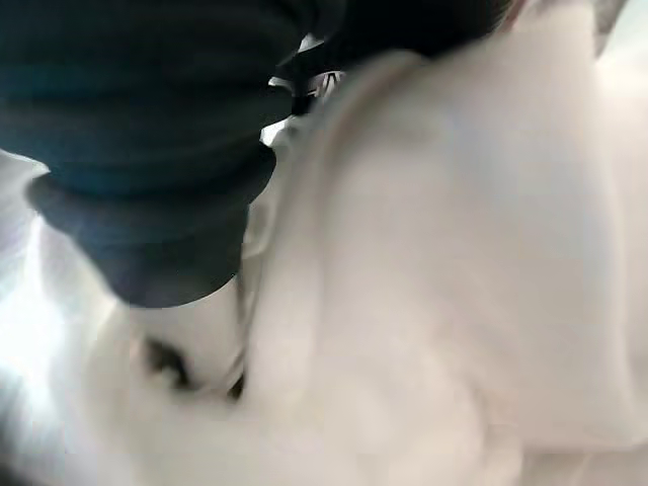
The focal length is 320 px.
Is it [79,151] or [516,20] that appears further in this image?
[516,20]

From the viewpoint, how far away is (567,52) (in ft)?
0.218

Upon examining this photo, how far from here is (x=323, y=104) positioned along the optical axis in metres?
0.084

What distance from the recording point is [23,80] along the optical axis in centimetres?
3.6

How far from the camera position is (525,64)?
68 millimetres

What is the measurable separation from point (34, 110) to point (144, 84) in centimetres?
1.3

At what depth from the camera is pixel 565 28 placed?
67mm

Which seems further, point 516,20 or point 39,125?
point 516,20

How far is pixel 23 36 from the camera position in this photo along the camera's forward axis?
0.105ft

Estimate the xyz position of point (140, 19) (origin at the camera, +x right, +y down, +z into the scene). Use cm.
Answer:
(-1.9, -2.6, 3.5)

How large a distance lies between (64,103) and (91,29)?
1.0cm

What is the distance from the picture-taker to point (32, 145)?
0.050m

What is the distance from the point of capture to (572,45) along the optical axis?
0.066 m

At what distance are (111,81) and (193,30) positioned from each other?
2.2 centimetres

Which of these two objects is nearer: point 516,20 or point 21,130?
point 21,130

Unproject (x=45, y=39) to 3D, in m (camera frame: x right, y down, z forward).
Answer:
(-0.027, -0.022, 0.032)

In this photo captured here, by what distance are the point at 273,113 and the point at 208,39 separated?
1.5 cm

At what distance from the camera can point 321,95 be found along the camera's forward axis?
9.2cm

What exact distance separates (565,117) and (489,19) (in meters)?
0.035

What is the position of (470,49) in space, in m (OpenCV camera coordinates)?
(0.036, -0.046, 0.073)
